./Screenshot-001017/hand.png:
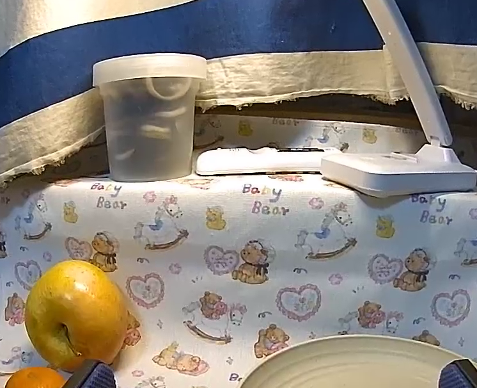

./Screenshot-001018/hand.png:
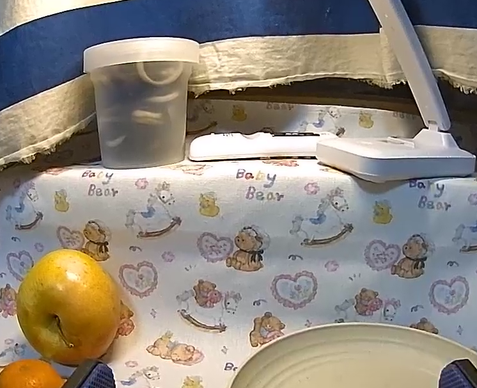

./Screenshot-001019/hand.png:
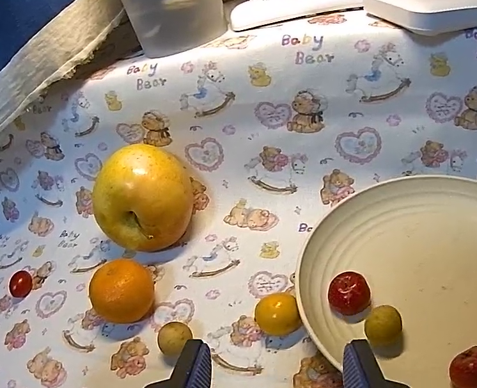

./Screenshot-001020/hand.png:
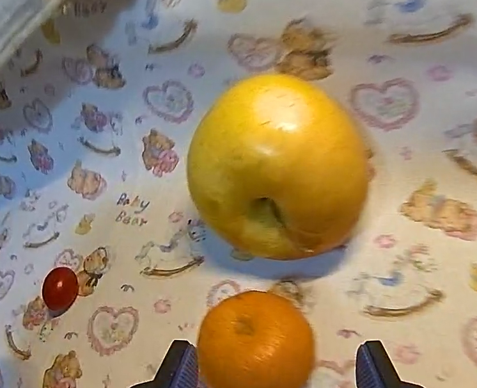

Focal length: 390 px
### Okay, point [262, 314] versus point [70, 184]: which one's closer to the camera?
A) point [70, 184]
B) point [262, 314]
B)

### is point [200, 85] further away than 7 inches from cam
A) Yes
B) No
A)

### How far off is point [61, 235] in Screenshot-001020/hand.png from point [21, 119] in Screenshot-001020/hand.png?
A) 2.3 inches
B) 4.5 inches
B)

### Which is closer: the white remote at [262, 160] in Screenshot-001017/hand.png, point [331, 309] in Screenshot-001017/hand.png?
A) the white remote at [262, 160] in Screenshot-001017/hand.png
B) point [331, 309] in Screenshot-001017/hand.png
B)

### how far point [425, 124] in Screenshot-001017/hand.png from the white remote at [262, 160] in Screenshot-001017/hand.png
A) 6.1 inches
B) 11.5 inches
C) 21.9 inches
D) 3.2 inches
A)

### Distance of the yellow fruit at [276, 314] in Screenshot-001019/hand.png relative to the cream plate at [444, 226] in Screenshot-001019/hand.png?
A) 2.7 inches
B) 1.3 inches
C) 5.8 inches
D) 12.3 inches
C)

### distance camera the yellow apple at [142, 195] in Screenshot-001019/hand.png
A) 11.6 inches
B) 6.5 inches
A)

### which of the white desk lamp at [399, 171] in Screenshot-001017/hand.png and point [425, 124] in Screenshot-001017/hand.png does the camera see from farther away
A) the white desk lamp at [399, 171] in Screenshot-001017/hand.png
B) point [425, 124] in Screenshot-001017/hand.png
B)

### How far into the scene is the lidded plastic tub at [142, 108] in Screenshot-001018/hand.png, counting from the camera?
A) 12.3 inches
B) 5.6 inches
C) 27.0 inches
A)

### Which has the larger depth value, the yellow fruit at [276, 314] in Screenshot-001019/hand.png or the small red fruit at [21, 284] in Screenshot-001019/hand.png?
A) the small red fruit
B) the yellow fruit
A)

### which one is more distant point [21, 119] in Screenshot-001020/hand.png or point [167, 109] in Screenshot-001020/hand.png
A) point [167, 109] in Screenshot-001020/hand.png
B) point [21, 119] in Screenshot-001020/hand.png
B)

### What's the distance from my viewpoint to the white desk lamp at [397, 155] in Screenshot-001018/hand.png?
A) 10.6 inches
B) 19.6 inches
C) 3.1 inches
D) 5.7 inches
A)

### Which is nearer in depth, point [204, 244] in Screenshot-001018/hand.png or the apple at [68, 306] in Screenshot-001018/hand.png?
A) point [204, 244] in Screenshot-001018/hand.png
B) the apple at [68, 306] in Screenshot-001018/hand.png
B)

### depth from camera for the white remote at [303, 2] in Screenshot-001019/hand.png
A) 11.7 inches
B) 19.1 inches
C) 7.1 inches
A)

